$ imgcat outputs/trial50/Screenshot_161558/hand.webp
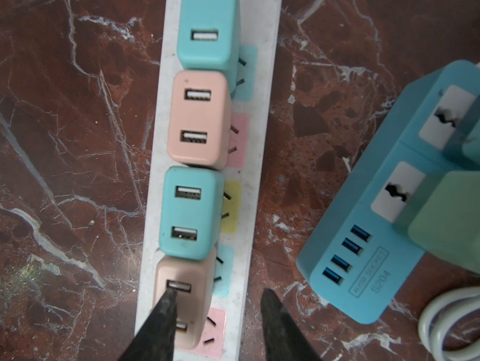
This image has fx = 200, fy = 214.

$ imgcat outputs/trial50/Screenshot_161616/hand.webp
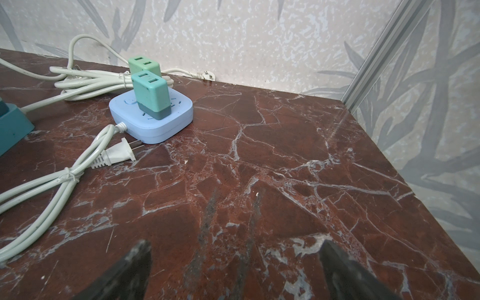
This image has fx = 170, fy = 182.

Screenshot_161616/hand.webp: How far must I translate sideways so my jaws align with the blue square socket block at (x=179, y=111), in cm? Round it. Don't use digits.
Eight centimetres to the left.
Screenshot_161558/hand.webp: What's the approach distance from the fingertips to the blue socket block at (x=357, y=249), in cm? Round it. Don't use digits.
Four centimetres.
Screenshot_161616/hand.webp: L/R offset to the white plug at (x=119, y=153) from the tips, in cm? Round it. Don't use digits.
Thirteen centimetres to the left.
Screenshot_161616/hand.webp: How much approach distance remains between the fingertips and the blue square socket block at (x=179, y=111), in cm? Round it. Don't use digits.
Nineteen centimetres.
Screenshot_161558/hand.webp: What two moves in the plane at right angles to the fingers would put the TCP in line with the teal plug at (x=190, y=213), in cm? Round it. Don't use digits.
One centimetre to the left / three centimetres up.
